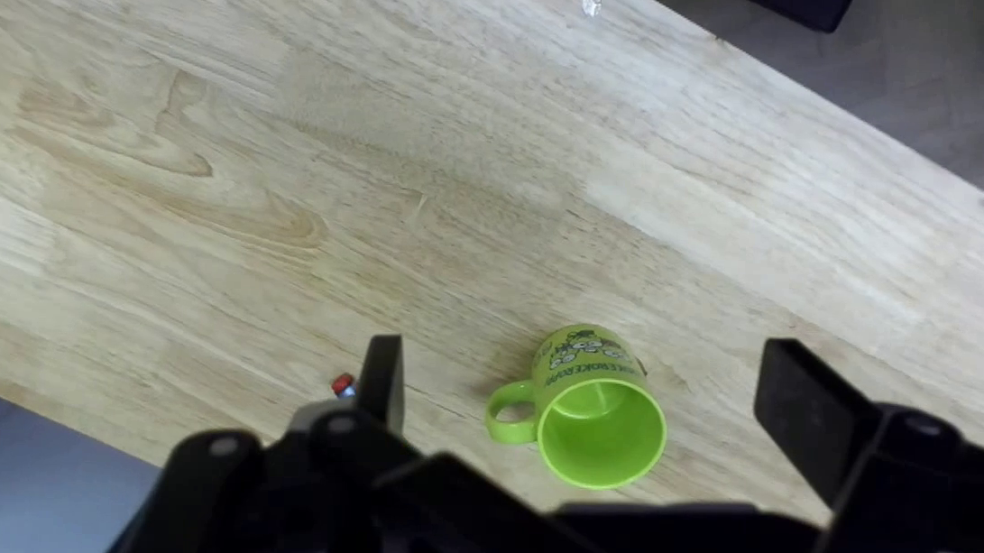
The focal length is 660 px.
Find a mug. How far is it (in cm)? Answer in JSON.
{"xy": [602, 430], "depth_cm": 51.0}
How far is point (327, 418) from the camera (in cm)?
11.5
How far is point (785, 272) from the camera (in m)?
0.502
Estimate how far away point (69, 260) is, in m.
0.522
